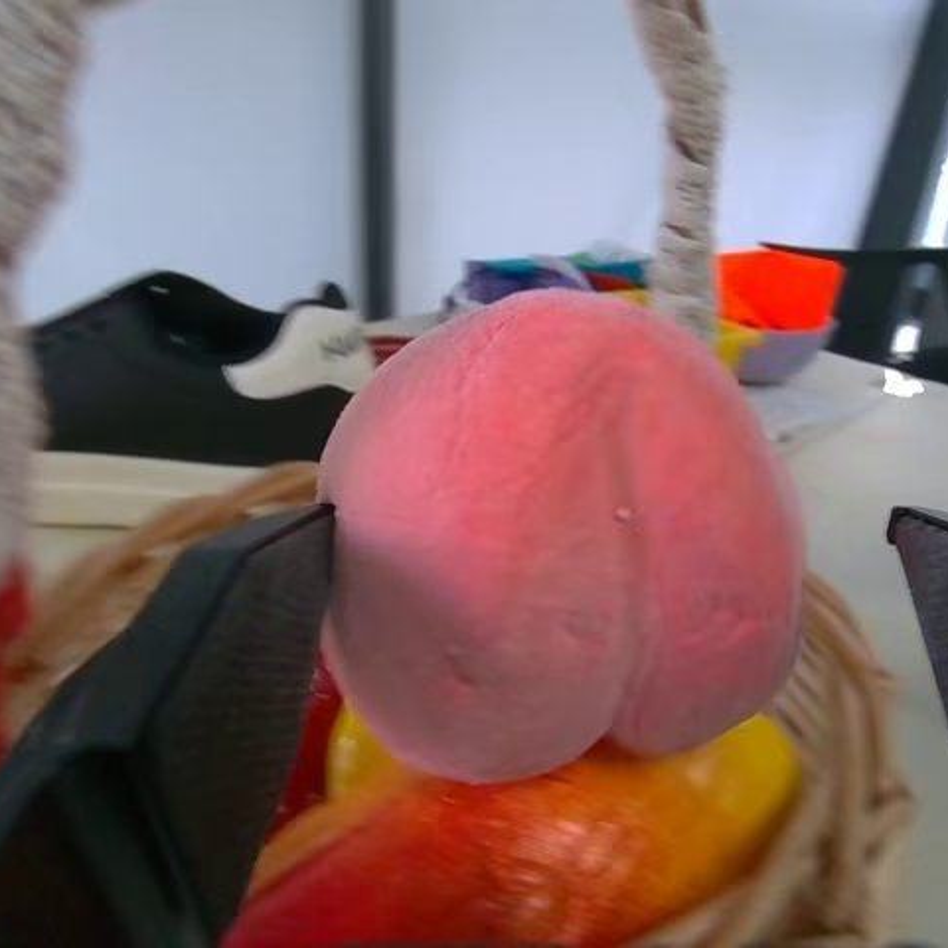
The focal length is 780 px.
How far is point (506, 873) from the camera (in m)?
0.115
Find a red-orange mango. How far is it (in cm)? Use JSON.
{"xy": [512, 869], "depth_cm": 11.5}
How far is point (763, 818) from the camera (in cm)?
12.6
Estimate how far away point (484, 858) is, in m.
0.116
